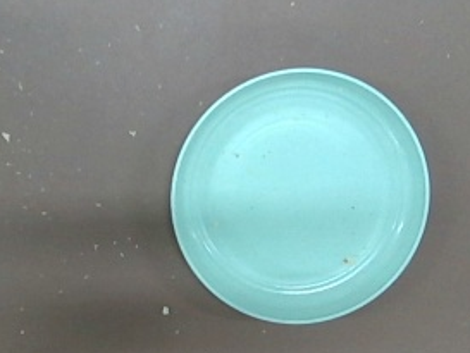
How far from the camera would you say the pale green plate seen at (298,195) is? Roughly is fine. Approx. 21 in
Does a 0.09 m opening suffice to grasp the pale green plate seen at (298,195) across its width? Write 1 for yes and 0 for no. 0
